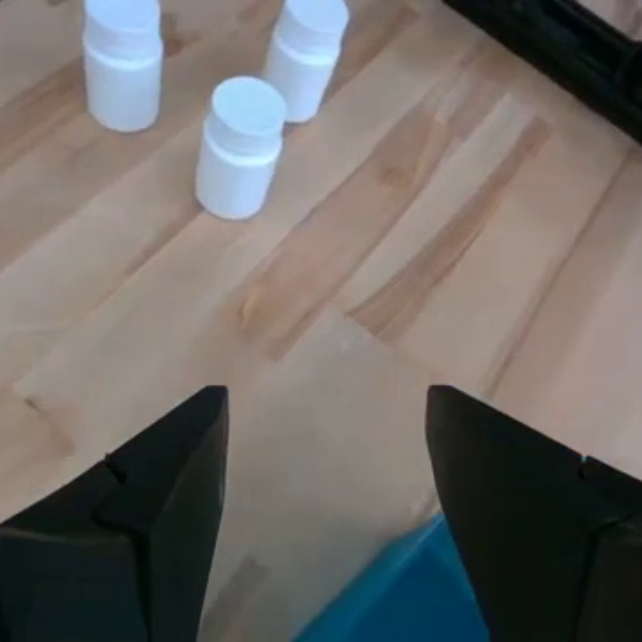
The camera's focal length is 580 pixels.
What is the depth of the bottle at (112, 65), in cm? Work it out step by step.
Actual size: about 3.9 cm
Edges: (84, 65), (161, 65)
Size in the image = 161 - 84 = 77 px
Depth = focal length * actual size / size in the image = 580 * 3.9 / 77 = 29.4 cm
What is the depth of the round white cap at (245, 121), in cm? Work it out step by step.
Actual size: about 3.8 cm
Edges: (239, 154), (254, 77)
Size in the image = sqrt((254 - 239)^2 + (154 - 77)^2) = 78 px
Depth = focal length * actual size / size in the image = 580 * 3.8 / 78 = 28.3 cm
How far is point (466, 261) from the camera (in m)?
0.35
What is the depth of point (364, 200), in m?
0.36
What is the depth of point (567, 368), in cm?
34.0
